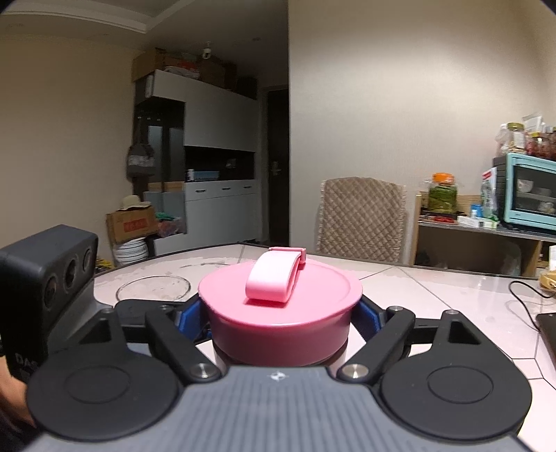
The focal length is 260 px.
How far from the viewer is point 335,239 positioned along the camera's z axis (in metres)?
1.281

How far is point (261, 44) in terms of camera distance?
2088 millimetres

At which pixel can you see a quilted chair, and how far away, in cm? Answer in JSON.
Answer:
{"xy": [361, 219], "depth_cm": 121.7}

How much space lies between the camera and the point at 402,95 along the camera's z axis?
1.114 metres

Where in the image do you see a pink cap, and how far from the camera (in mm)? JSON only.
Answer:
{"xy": [281, 313], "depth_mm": 105}

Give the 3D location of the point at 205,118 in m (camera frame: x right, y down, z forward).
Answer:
(-0.759, -1.193, 2.399)

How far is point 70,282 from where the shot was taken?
97 mm

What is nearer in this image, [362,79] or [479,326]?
[479,326]

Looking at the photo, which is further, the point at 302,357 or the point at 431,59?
the point at 431,59

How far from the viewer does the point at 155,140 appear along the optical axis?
2245mm

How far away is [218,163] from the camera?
295.2 centimetres

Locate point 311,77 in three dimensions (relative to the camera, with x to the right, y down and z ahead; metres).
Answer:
(0.188, -0.947, 1.348)

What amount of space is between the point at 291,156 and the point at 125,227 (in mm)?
1423

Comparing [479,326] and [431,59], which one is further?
[431,59]

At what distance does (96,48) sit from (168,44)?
0.744 m

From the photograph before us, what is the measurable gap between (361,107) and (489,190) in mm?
792

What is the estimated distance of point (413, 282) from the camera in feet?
1.573

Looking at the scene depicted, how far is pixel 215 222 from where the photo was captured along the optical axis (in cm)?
270.0

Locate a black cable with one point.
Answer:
(522, 302)

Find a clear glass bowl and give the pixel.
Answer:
(153,289)

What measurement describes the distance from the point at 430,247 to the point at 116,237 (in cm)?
214.5
